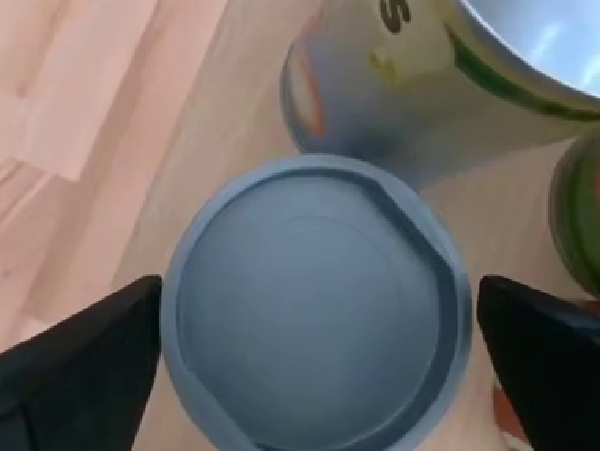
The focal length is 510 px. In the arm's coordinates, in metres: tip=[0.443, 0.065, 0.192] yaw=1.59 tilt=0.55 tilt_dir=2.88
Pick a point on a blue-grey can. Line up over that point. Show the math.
Blue-grey can: pixel (317, 316)
Spot straight below the gripper: (328, 295)
Gap right in the picture: about -0.002 m
Gap up in the picture: about -0.004 m
Picture right, in the arm's axes = (cos(yaw), sin(yaw)) = (cos(1.59), sin(1.59)) = (-0.019, 1.000)
Picture up, in the arm's axes = (-sin(yaw), cos(yaw)) = (-1.000, -0.019)
Move = gap right * picture right + gap up * picture up = -0.002 * (-0.019, 1.000) + (-0.004) * (-1.000, -0.019) = (0.004, -0.002) m
New position = tip + move = (0.443, 0.065) + (0.004, -0.002) = (0.447, 0.063) m
Length of the move = sqrt(0.004^2 + (-0.002)^2) = 0.004 m
Lined up before the move (within 0.02 m)? 0.004 < 0.02, so yes
